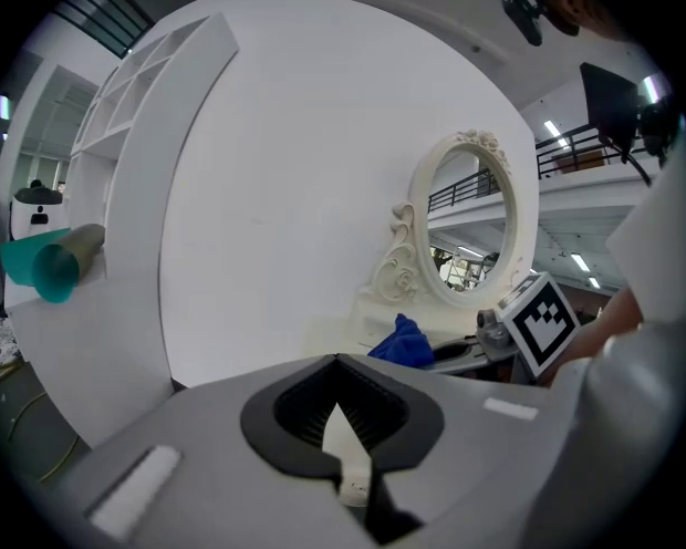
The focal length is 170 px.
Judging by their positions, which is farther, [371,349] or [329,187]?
[329,187]

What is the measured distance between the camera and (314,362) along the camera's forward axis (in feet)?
0.307

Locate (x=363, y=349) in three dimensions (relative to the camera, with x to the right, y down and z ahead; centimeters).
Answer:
(5.3, 19.2, 40.8)

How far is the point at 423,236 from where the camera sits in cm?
48.2

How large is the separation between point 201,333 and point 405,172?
977 mm

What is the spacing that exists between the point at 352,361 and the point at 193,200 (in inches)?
28.84

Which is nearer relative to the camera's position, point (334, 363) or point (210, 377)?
point (334, 363)

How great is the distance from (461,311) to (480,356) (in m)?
0.534

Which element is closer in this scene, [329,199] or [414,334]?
[414,334]

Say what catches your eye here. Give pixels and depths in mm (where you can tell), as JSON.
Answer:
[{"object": "bunched blue cloth", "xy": [403, 342], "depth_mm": 170}, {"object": "ornate oval mirror", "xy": [464, 242]}]

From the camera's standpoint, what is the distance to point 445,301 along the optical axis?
20.83 inches

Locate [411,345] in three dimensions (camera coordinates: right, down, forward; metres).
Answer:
(0.075, 0.078, 0.169)

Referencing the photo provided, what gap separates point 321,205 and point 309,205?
0.038 m

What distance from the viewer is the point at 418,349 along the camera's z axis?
0.556 ft

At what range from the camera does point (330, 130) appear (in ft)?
1.476

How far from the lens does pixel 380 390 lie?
0.068 metres

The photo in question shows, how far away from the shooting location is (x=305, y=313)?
54.9cm

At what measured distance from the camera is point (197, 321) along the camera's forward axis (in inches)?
20.53
